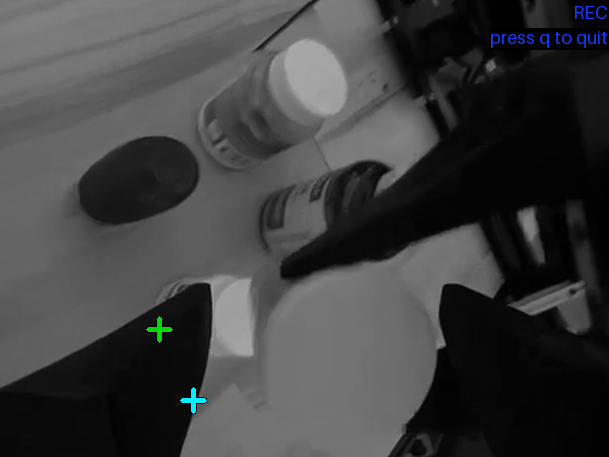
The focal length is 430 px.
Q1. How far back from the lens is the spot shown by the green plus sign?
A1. 7.6 cm

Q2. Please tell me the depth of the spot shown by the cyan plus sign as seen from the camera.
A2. 9.1 cm

